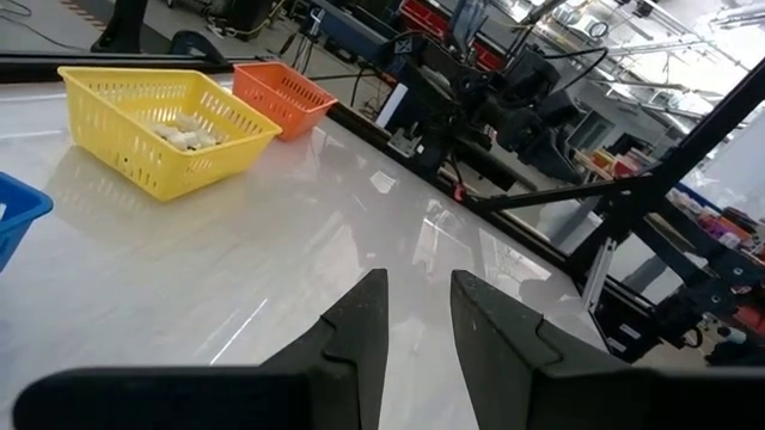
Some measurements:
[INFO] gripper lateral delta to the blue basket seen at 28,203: left: 17.7 centimeters
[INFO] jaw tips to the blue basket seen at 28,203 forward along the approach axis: 7.2 centimeters
